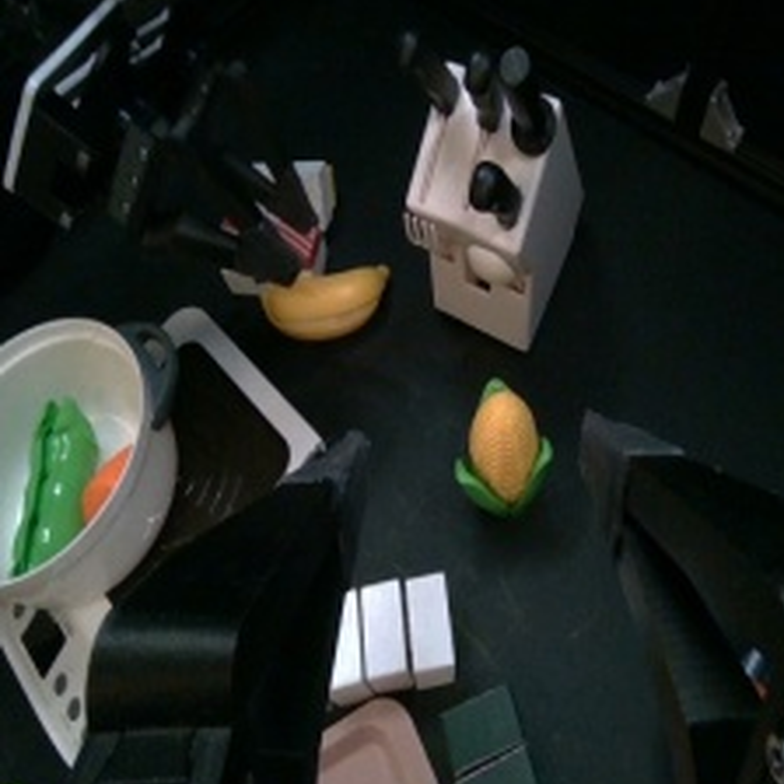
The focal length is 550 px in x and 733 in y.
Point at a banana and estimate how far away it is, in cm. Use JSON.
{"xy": [323, 299], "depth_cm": 38.9}
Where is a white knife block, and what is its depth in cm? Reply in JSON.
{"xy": [446, 180], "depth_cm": 30.9}
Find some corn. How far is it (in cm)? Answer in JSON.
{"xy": [505, 453], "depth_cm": 29.6}
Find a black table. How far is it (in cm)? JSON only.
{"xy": [750, 362], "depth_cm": 37.3}
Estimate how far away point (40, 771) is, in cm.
30.1
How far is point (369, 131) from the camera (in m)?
0.506
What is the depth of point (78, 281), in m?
0.462
